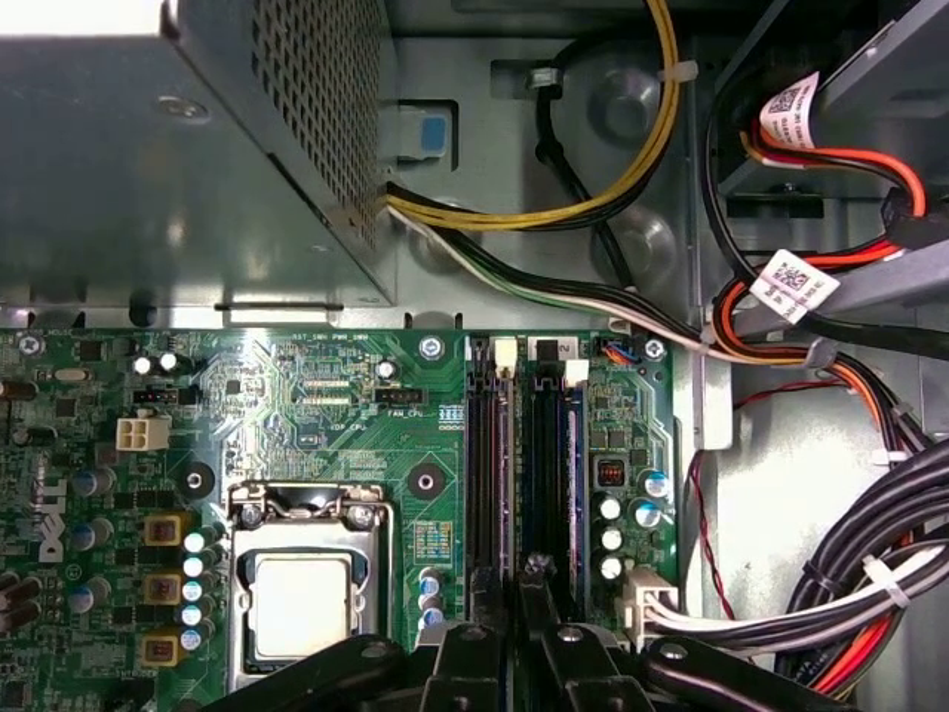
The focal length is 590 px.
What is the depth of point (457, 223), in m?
0.177
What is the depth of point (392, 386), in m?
0.193
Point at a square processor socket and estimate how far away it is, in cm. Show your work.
Pixel: (301, 592)
Endpoints: (251, 607), (350, 607)
Size in pixels = 350 − 251 = 99 px
Real size ≈ 3.1 cm
Depth = focal length × real size ÷ size in pixels = 590 × 3.1 ÷ 99 = 18.5 cm
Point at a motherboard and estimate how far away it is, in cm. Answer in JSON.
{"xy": [232, 500], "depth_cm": 18.7}
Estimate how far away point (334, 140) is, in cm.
11.7
